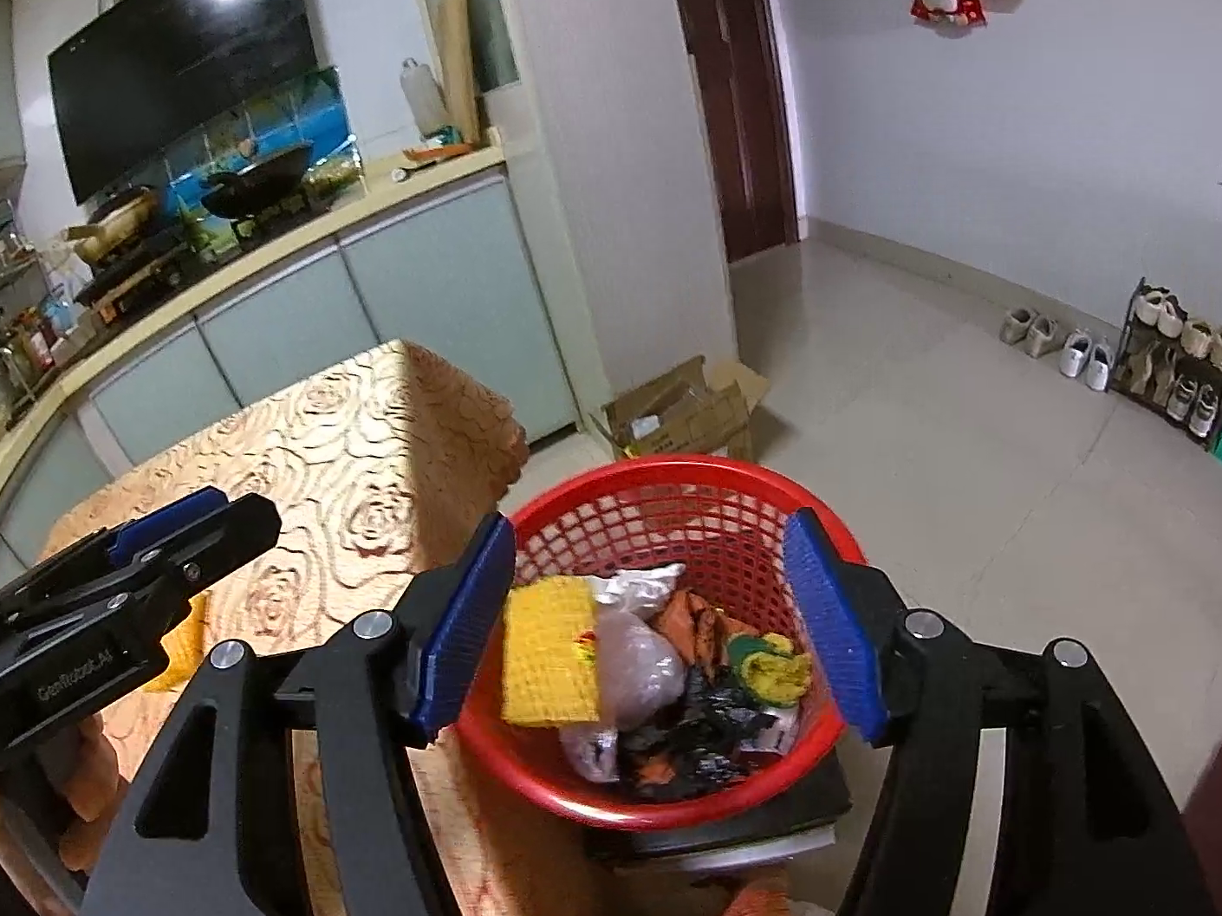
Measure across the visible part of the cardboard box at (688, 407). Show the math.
Physical size ≈ 30.4 cm
Edge pixels: (605, 406), (754, 409)
Apparent size = √((754 − 605)² + (409 − 406)²) = 149 px
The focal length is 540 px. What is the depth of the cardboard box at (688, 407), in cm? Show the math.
Distance from the camera = focal length × physical size ÷ apparent size = 540 × 30.4 ÷ 149 = 110.2 cm
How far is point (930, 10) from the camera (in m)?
1.180
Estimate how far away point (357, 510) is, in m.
0.311
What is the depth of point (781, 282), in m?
1.975
